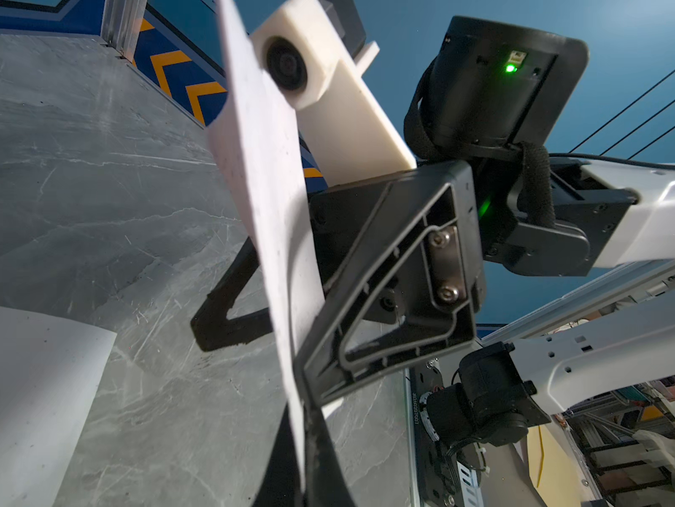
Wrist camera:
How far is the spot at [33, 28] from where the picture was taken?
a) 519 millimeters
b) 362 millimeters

b

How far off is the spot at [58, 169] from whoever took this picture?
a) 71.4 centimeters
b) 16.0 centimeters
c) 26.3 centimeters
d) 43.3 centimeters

c

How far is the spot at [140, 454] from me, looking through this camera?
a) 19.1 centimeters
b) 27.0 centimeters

a

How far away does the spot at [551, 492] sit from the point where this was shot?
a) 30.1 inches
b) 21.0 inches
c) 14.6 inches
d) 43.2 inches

b

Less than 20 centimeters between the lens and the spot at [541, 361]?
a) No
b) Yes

a

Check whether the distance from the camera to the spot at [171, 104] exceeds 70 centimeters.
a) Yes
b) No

b

